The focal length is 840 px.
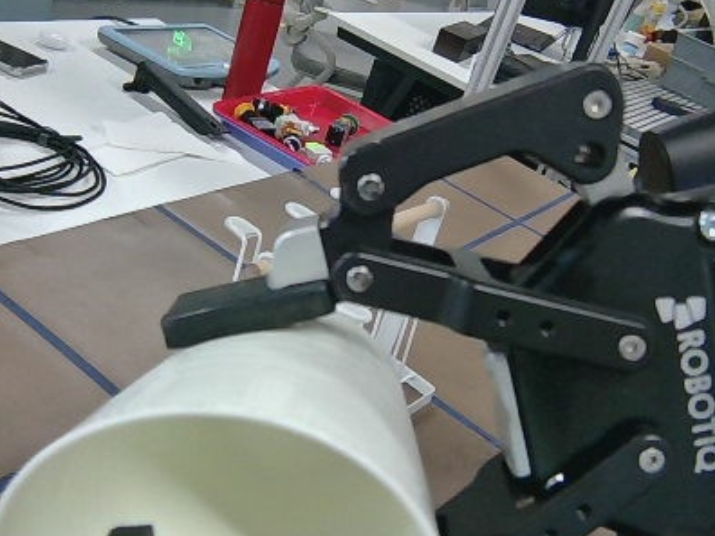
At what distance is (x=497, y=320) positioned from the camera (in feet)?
0.574

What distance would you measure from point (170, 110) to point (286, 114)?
187 mm

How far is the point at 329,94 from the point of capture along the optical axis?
1.541 meters

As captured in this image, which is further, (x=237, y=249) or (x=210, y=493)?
(x=237, y=249)

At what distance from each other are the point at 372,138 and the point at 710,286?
0.254ft

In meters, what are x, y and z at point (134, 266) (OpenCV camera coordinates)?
(-0.215, -0.002, 0.805)

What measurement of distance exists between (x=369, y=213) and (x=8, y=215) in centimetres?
86.9

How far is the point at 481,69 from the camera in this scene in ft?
4.495

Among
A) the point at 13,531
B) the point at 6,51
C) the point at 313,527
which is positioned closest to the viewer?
the point at 13,531

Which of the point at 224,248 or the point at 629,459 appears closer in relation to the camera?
the point at 629,459

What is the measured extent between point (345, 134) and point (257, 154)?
0.185 meters

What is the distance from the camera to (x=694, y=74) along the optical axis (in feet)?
7.457

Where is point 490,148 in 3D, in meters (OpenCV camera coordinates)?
(0.027, -0.024, 0.171)

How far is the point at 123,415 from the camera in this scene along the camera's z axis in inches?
5.55

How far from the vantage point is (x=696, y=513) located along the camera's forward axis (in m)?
0.188

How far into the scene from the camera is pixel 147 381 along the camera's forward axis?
0.536 ft

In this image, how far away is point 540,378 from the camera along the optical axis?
183 mm

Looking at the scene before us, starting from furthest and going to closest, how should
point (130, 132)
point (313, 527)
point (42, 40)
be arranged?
point (42, 40) > point (130, 132) > point (313, 527)

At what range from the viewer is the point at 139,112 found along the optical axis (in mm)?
1288

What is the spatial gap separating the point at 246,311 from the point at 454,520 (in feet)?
0.240

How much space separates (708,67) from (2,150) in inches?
73.93

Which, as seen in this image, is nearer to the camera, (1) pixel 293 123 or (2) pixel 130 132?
(2) pixel 130 132

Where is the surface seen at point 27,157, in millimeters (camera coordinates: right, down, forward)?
(-419, -140, 1059)
